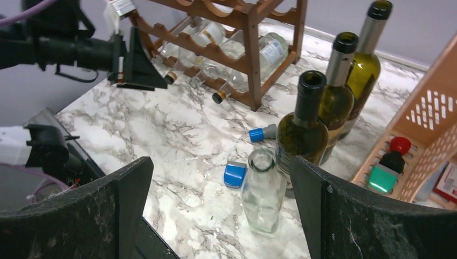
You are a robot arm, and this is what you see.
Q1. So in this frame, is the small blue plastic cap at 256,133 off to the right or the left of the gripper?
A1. right

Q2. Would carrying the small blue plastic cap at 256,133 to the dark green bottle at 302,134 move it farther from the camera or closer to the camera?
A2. closer

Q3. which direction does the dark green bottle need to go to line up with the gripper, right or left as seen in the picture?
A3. left

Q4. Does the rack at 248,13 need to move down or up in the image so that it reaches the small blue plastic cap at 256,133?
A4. down

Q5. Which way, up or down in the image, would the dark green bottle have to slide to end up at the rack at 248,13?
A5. up

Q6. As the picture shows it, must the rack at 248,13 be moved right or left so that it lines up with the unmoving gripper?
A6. left

